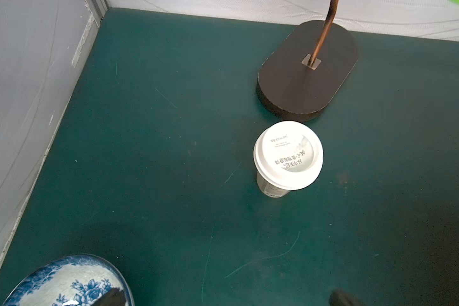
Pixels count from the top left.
Still short of the blue-and-white bowl at column 52, row 303 after the jaws advance 1.6 inches straight ahead? yes
Lateral shift needed to align the end effector with the blue-and-white bowl at column 52, row 303? Use inches. No need to be exact. left by 7 inches
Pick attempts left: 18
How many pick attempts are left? There are 18 pick attempts left.
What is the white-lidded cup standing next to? It is next to a dark oval base with a copper-coloured stem.
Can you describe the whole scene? A dark green tabletop holds a paper cup with a white lid, beside a dark oval base with a copper-coloured stem. Part of a blue-and-white patterned dish shows in the lower left corner. Pale surfaces border the table at the back and on the left.
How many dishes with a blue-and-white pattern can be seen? There is one dish with a blue-and-white pattern.
